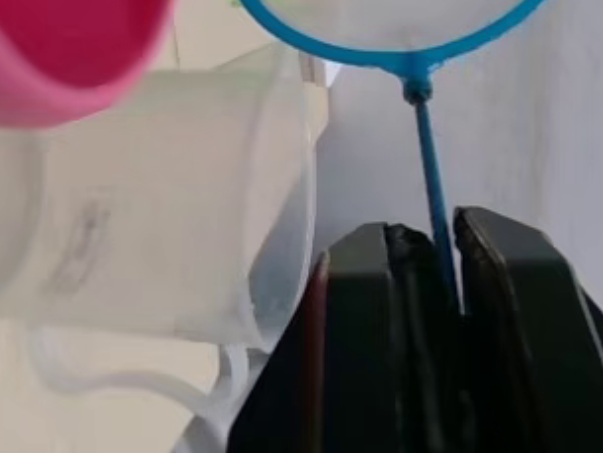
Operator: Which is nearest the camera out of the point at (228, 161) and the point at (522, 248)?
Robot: point at (522, 248)
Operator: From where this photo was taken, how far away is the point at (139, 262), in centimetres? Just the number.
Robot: 23
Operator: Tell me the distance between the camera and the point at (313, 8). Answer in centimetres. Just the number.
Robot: 16
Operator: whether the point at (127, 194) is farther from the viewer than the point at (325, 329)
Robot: yep
